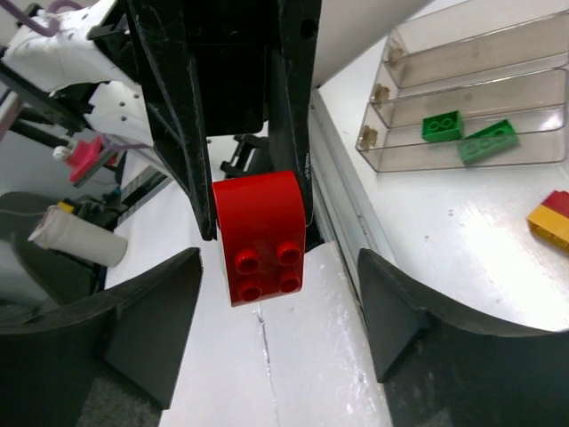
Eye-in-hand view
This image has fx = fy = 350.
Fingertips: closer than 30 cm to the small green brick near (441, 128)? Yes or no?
No.
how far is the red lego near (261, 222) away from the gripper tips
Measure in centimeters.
2.7 cm.
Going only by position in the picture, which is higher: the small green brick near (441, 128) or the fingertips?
The small green brick near (441, 128).
